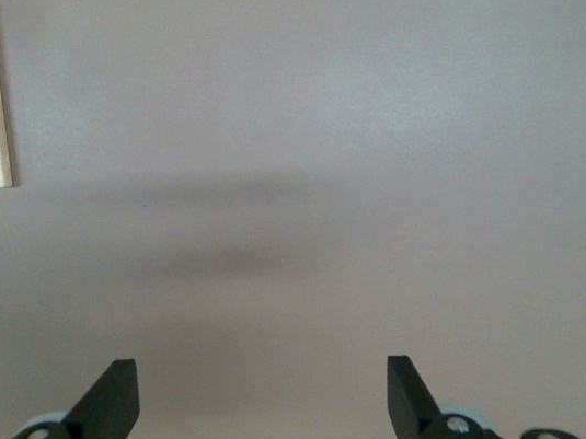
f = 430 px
Along the viewing direction, how far away is point (547, 335)?
Answer: About 0.575 meters
Estimate how far from the lens point (264, 145) is.
Answer: About 0.552 meters
how far away is point (203, 43) from the camera in this shot
Answer: About 0.532 meters
Tell me the distance from the viewpoint to point (491, 384).
Answer: About 0.593 meters
what depth is point (180, 157) at
Answer: About 0.562 meters
